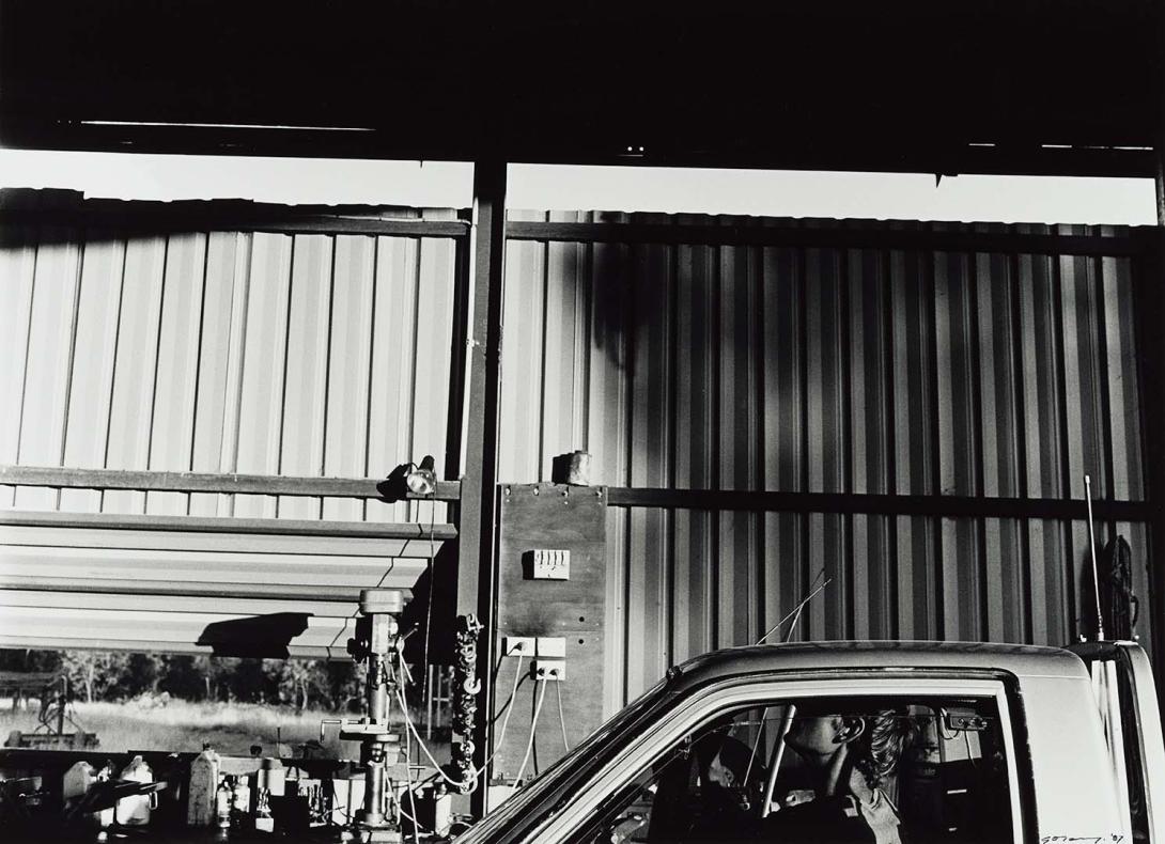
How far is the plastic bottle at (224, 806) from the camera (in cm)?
712.1
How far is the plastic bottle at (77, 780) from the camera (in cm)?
737.1
